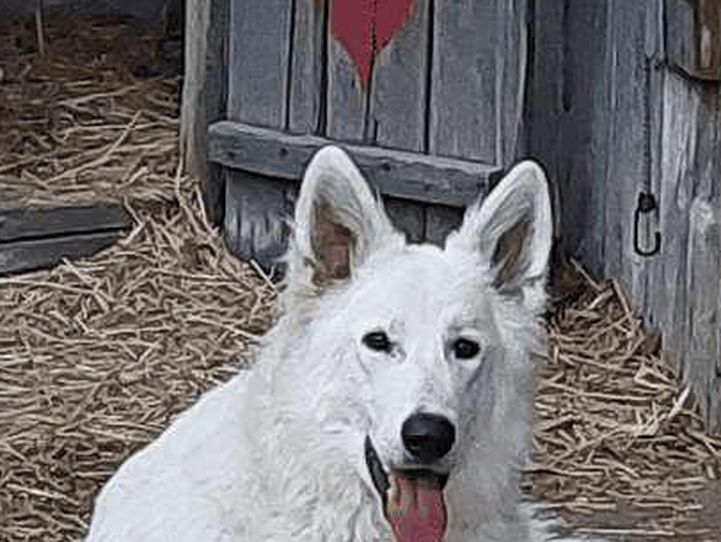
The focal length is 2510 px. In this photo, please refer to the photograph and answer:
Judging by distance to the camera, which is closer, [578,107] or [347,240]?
[347,240]

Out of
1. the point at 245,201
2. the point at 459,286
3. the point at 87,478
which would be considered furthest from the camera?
the point at 245,201

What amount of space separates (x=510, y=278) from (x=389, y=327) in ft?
1.12

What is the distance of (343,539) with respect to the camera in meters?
4.57

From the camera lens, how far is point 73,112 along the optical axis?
8796 mm

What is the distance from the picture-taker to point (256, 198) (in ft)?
26.5

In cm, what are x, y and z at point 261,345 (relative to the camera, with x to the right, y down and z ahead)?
(-18, 14, 470)

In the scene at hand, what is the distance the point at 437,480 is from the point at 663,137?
108 inches

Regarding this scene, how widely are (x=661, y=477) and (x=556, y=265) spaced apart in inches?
43.8

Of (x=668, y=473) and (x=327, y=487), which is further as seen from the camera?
(x=668, y=473)

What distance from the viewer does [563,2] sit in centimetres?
743

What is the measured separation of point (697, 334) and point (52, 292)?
216 cm

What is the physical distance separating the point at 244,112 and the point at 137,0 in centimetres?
176

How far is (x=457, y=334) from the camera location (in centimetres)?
440

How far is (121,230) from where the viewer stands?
27.0 feet

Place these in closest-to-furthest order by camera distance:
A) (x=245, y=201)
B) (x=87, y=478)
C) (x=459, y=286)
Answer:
(x=459, y=286)
(x=87, y=478)
(x=245, y=201)

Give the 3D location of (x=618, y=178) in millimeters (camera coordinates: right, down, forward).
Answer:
(749, -267, 7298)

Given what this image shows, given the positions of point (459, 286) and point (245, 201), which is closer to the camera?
point (459, 286)

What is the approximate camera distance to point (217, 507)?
4.75 metres

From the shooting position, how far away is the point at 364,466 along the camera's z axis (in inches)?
177

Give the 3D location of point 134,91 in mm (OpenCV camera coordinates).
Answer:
(-807, -638, 8994)

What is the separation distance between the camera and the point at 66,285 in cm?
796

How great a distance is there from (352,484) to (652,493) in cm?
211
